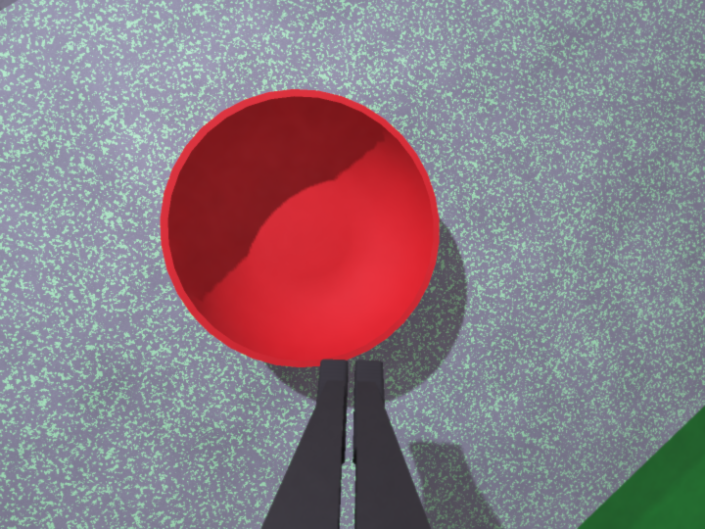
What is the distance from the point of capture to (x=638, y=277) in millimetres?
225

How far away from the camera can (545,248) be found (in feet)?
0.699

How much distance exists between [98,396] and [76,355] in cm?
2.3

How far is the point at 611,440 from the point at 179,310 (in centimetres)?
27.8

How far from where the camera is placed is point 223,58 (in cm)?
17.8

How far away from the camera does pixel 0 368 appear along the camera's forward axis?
16.7cm

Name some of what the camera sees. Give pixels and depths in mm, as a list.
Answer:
- bowl (300, 227): 184 mm

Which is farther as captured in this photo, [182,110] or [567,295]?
[567,295]

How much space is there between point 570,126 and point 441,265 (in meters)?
0.118

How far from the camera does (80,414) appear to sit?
6.83 inches

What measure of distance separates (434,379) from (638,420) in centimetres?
14.8

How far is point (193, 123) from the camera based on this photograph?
0.176m

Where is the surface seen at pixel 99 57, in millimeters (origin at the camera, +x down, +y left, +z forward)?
(-100, 122, 168)

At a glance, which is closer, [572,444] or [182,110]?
[182,110]

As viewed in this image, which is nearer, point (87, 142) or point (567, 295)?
point (87, 142)

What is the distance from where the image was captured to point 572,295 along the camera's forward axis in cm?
21.8

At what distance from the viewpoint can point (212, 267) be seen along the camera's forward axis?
0.545 ft

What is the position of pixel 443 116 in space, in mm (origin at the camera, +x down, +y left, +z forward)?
(-85, -52, 198)
